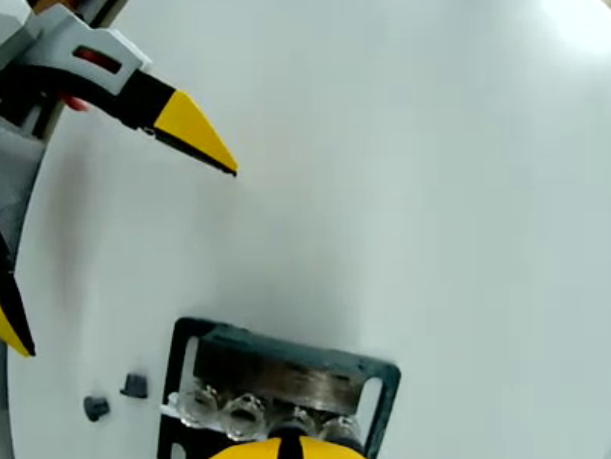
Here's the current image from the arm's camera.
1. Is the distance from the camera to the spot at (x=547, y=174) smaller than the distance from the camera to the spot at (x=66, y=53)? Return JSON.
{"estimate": false}
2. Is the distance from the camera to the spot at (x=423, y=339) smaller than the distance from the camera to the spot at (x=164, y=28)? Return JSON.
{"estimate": true}
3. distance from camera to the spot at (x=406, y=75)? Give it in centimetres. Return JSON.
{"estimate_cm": 21.9}
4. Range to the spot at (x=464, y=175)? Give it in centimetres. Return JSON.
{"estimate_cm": 20.1}
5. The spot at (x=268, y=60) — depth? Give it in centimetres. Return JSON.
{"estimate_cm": 22.3}
